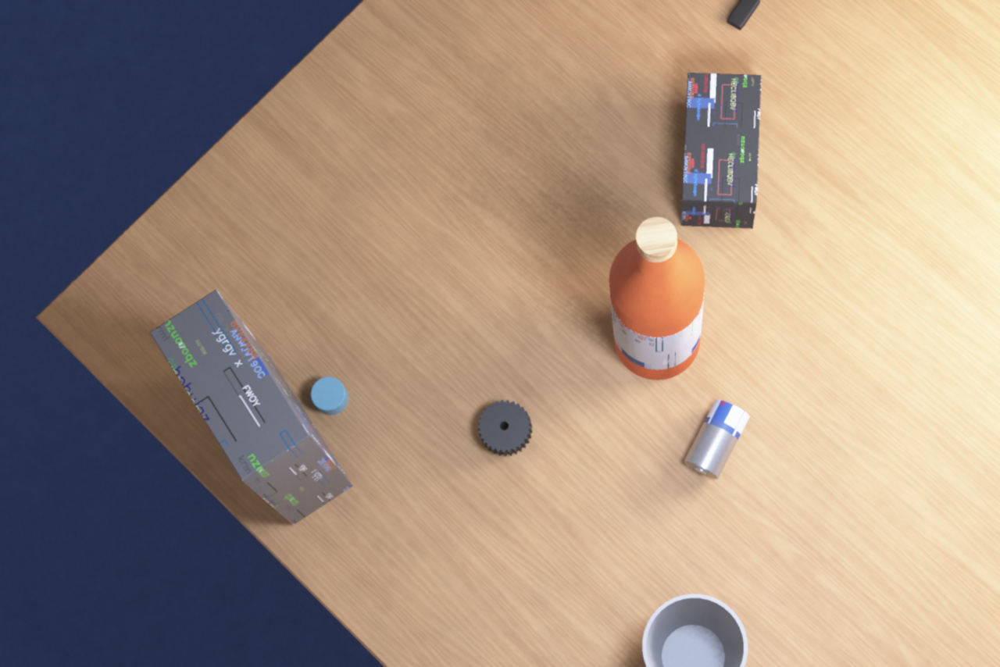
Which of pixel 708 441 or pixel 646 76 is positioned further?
pixel 646 76

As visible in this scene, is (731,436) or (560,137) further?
(560,137)

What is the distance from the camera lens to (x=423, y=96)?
1803mm

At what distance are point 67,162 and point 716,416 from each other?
4.200ft

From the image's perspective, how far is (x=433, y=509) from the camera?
1705 millimetres

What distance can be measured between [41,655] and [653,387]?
3.642 feet

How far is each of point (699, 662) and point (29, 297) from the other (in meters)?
1.285

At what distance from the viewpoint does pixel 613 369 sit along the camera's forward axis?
5.655 ft

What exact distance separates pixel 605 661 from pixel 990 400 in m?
0.403

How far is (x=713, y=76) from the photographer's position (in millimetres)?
1706

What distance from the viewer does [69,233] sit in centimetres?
262.3

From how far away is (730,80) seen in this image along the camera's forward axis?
170.4 centimetres

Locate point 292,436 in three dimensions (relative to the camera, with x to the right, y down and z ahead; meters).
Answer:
(-0.160, 0.080, 1.504)

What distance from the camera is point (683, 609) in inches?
63.33

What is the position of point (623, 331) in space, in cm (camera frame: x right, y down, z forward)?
(10.1, -0.2, 160.5)

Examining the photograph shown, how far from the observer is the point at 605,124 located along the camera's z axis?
1782 mm
